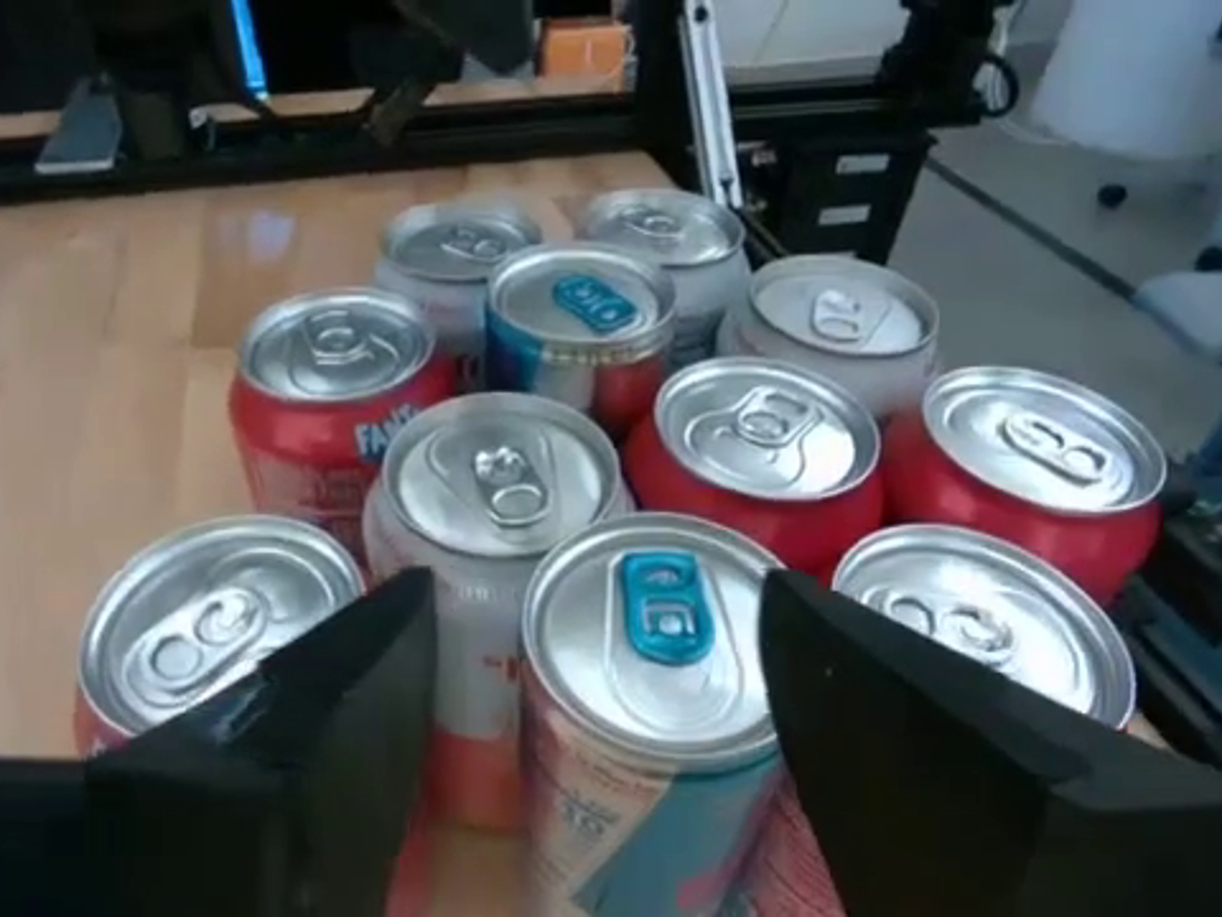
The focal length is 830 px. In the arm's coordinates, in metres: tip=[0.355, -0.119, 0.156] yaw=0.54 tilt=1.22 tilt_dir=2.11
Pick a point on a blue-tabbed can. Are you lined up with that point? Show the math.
Blue-tabbed can: at (658, 635)
Spot straight below the gripper: (559, 768)
Gap right in the image ≈ 0.019 m
Gap up in the image ≈ 0.019 m
Image right, in the arm's axes = (cos(yaw), sin(yaw)) = (cos(0.54), sin(0.54)) = (0.858, 0.514)
Image up, in the arm's axes = (-sin(yaw), cos(yaw)) = (-0.514, 0.858)
Move = gap right × image right + gap up × image up = 0.019 × (0.858, 0.514) + 0.019 × (-0.514, 0.858) = (0.007, 0.026) m
Goal = tip + move = (0.355, -0.119) + (0.007, 0.026) = (0.362, -0.093) m
Distance to move = √(0.007² + 0.026²) = 0.027 m
Lined up (within 0.02 m)? 0.027 ≥ 0.02, so no
